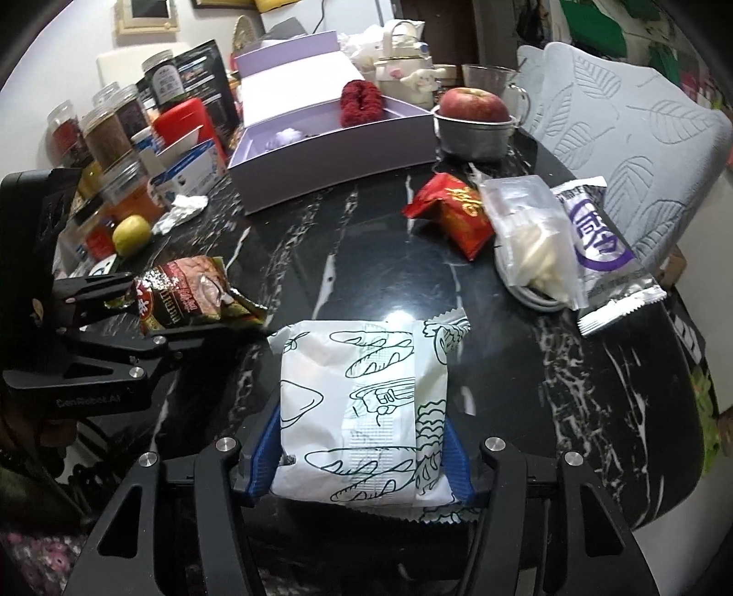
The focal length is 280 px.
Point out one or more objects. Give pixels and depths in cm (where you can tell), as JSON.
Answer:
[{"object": "red snack packet", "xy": [454, 211], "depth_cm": 17.3}, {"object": "clear bag", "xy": [532, 229]}, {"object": "crumpled tissue", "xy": [181, 206], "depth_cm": 29.4}, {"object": "leaf-patterned chair", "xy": [619, 129]}, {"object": "lemon", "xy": [131, 234], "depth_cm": 26.4}, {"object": "purple-and-white sachet", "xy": [600, 248]}]

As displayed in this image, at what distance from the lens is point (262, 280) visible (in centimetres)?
20.1

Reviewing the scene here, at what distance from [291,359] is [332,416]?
0.03 meters

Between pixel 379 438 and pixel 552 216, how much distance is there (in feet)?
0.44

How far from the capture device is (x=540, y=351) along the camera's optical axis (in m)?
0.13

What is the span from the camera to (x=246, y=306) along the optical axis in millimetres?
158

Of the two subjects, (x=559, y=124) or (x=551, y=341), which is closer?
(x=551, y=341)

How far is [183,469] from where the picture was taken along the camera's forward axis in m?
0.06

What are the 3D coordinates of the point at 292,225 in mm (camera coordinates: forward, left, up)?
(241, 62, 78)

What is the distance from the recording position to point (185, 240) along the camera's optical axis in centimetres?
27.5

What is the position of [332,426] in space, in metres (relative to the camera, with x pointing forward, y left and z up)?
(0.082, 0.009, -0.035)

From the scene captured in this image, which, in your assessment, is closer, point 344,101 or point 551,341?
point 551,341

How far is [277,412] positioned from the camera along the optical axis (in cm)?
9.2

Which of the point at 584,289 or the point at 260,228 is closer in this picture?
the point at 584,289

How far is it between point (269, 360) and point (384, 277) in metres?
0.09

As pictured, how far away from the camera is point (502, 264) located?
16.1cm

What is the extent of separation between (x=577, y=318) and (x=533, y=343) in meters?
0.04

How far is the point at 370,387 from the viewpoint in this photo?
9.0 cm
